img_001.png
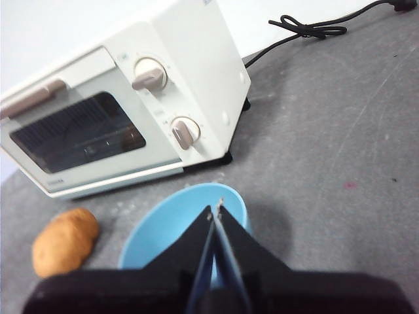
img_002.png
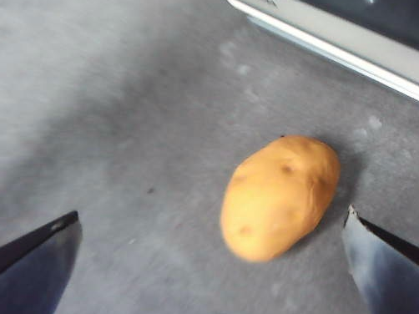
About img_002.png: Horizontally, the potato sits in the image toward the right.
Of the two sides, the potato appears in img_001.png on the left.
